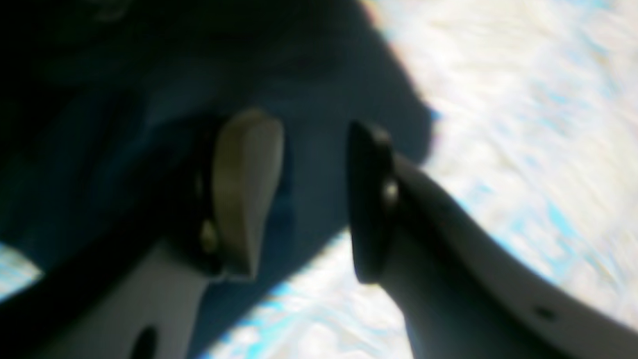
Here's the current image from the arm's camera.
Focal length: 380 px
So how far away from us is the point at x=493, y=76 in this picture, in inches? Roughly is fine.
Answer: 10 inches
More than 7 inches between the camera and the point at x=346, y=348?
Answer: yes
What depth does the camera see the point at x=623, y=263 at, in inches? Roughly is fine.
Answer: 15 inches
